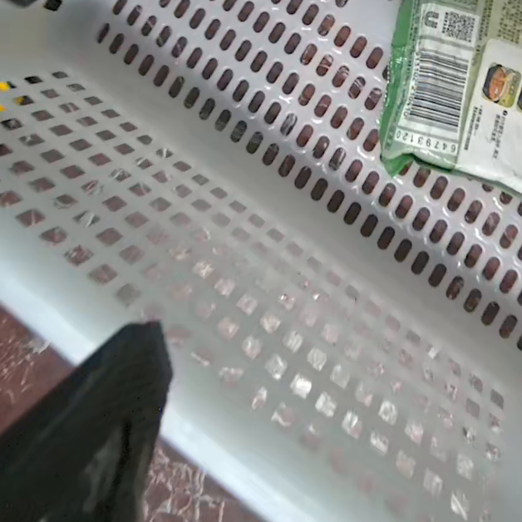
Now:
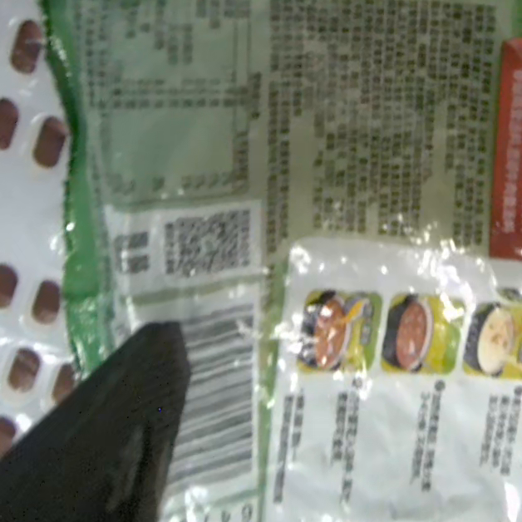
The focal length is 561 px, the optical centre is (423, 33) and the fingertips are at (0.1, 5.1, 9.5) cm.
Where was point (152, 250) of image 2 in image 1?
[439, 20]
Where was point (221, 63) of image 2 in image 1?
out of view
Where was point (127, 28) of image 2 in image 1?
out of view
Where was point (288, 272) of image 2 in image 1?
[484, 51]
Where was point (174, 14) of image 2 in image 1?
out of view
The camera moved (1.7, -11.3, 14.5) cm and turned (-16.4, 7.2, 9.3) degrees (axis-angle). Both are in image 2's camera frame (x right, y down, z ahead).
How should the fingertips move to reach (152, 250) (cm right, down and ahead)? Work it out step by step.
Match in image 1: (439, 20)
Lens distortion: small
Corrected for the turn = (439, 20) rotated by (16.4, -7.2, -9.3) degrees = (351, -143)
Parallax in y = -143 - 250 = -393 px
Pixels from centre = -143 - 33 = -176 px
Depth = (focal length × move down - pixels from centre × move ahead) / parallax = (561 × (-11.3) - (-176) × 14.5) / (-393) = (-6339.3 - (-2552)) / (-393) = -3787.3 / (-393) = 9.6 cm
Right of the camera ≈ -4.7 cm
Down from the camera ≈ 3.5 cm
Offset = (right, down, depth) - fingertips = (-4.7, 3.5, 9.6) - (0.1, 5.1, 9.5) = (-4.8, -1.6, 0.1) cm
Would closing now pinch that exact spot? maybe
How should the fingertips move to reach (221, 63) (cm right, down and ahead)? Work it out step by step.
Match in image 1: out of view, so can't triangulate
Estimated depth ≈ 10.3 cm
Right of the camera = (x - centre x) × depth / focal length = (221 - 423) × 10.3 / 561 = -3.7 cm
Down from the camera = (y - centre y) × depth / focal length = (63 - 33) × 10.3 / 561 = 0.6 cm
Offset = (right, down, depth) - fingertips = (-3.7, 0.6, 10.3) - (0.1, 5.1, 9.5) = (-3.8, -4.5, 0.8) cm
Would closing now pinch that exact spot? no
